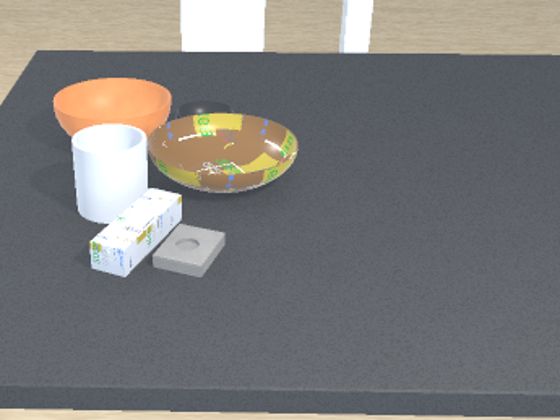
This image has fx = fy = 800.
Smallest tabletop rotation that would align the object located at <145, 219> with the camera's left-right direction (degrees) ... 70
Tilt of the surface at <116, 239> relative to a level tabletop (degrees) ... 2
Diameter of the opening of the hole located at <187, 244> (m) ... 0.026
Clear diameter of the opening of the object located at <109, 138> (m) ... 0.078
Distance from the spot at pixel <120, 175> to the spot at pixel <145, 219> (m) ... 0.067
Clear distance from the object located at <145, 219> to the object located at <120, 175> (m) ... 0.007
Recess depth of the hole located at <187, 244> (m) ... 0.005
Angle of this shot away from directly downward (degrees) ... 61
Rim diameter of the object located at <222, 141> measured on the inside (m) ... 0.189
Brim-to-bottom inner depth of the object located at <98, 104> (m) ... 0.067
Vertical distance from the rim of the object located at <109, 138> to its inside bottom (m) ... 0.082
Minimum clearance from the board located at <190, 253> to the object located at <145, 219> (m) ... 0.013
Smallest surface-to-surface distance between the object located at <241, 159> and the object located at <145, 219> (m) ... 0.030
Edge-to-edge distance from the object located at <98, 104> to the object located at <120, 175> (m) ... 0.062
